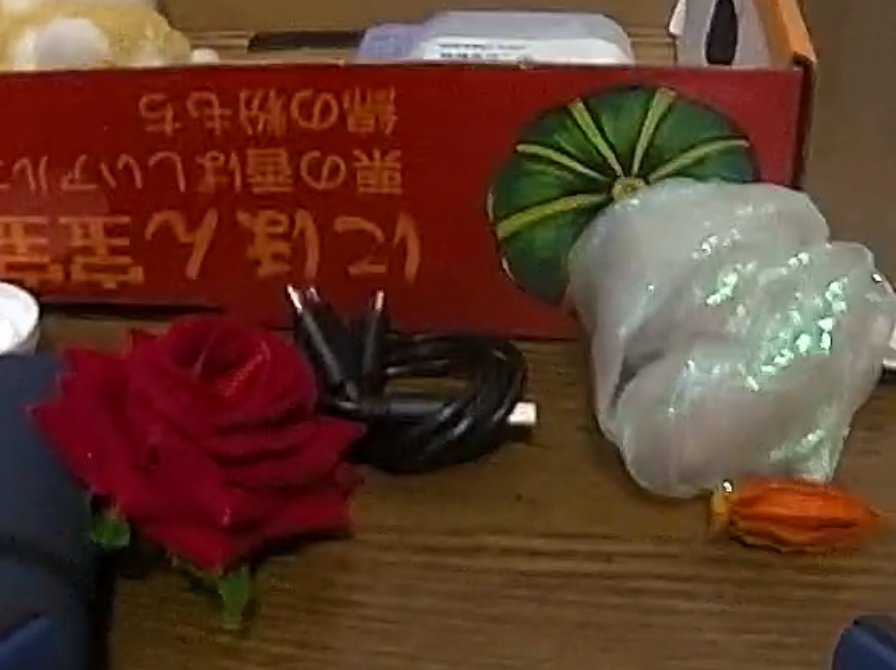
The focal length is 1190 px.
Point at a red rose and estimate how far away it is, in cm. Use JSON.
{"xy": [195, 431], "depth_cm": 20.6}
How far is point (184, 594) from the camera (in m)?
0.22
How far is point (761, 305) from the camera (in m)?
0.21
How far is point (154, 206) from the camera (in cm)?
27.4
